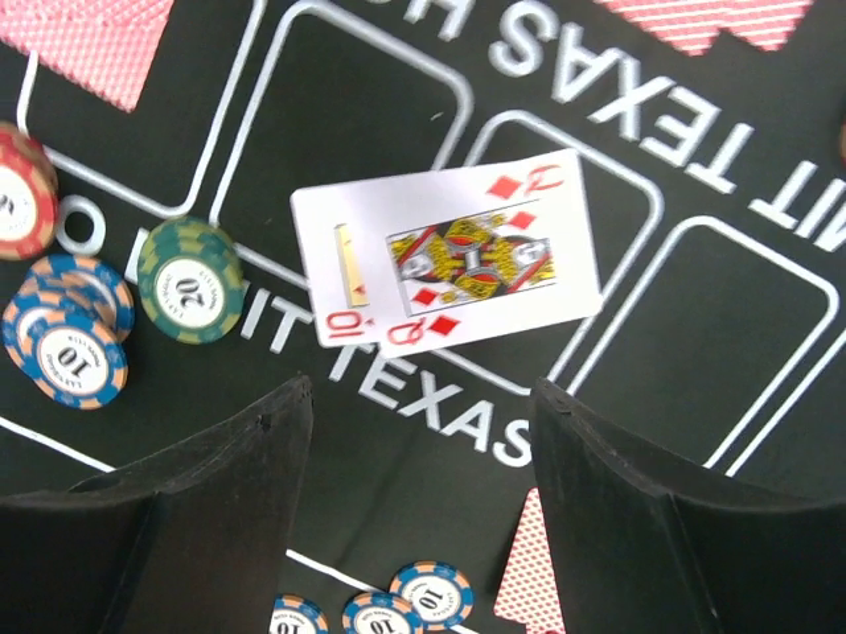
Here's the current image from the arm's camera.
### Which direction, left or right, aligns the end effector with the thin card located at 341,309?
Looks like left.

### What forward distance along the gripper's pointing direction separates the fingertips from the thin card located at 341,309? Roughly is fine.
2 inches more.

